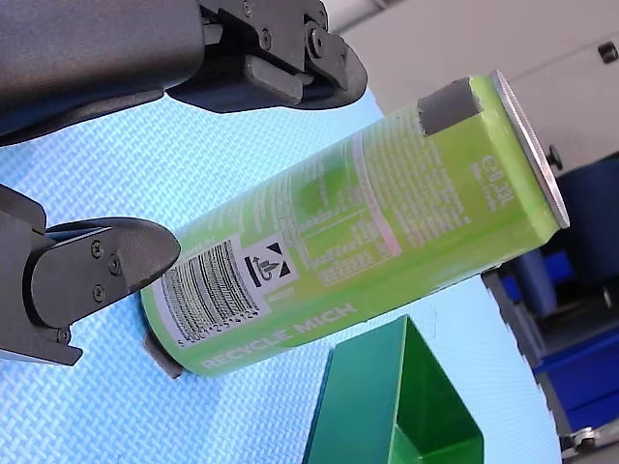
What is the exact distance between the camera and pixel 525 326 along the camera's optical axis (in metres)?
2.72

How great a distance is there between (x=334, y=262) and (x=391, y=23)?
2336 millimetres

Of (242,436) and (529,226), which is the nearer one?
(529,226)

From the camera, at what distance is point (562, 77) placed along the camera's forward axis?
216.4 centimetres

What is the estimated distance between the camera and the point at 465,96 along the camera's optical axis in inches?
6.79

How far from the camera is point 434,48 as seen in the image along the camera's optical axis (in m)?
2.28

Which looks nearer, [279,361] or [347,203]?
[347,203]

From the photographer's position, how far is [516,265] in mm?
1969

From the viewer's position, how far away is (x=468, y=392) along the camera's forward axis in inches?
19.82

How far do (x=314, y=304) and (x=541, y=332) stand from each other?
302.8 cm

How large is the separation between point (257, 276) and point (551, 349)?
2997 millimetres

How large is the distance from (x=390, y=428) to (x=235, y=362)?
0.08 metres

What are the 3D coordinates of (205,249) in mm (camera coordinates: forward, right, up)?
(214, -19, 5)

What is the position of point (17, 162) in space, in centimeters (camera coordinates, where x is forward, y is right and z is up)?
(20.5, -8.4, 3.5)

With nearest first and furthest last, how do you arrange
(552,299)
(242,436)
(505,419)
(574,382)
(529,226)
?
1. (529,226)
2. (242,436)
3. (505,419)
4. (552,299)
5. (574,382)

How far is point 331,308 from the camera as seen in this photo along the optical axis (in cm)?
20.0

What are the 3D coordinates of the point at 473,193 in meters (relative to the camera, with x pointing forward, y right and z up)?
(0.168, 0.056, 0.019)

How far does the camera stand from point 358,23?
233.5 cm

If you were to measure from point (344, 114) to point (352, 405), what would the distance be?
296 mm

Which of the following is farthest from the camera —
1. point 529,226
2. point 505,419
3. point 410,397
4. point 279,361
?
point 505,419

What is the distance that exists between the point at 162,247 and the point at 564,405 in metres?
3.29

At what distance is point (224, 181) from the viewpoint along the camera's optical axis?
1.034 ft

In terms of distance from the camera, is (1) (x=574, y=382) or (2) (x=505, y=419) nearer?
(2) (x=505, y=419)
